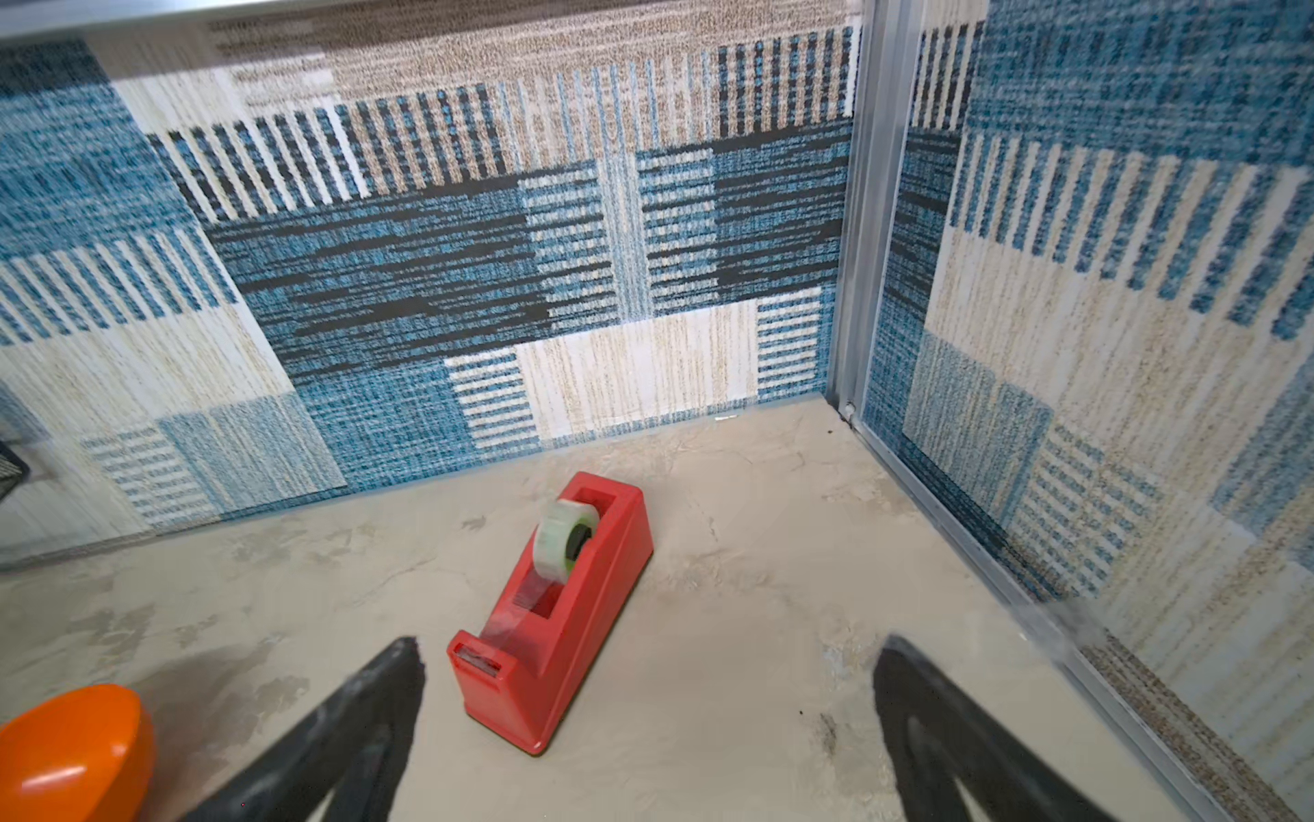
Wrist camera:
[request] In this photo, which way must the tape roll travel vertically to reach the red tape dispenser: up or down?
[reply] down
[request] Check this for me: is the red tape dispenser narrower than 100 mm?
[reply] yes
